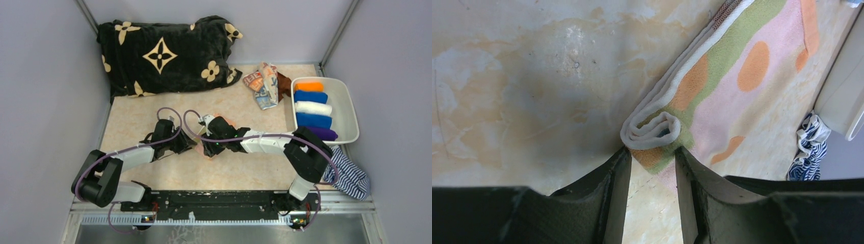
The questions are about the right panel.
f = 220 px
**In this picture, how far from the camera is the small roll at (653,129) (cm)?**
About 13.3 cm.

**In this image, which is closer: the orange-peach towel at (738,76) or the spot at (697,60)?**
The spot at (697,60).

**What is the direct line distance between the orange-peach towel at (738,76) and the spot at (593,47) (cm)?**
About 13.6 cm.

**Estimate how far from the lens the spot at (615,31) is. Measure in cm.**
About 11.3 cm.

